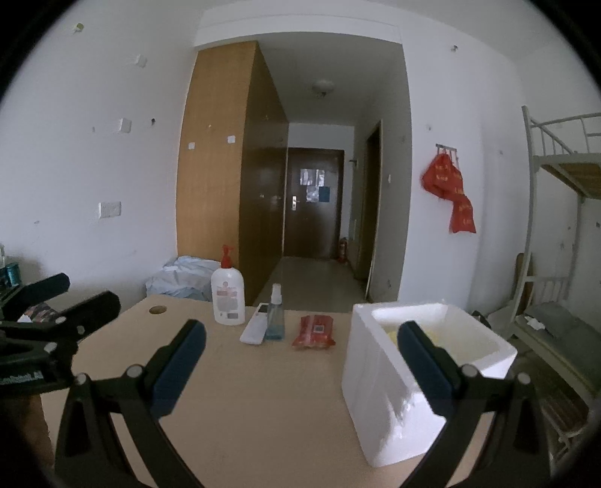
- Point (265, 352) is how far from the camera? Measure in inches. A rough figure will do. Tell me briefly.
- Point (265, 352) has a depth from the camera of 17in.
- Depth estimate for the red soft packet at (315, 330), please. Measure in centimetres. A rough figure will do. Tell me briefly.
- From the viewpoint of this photo, the red soft packet at (315, 330) is 46cm away.
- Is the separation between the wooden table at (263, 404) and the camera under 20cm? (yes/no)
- No
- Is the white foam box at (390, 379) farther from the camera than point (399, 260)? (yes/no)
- No
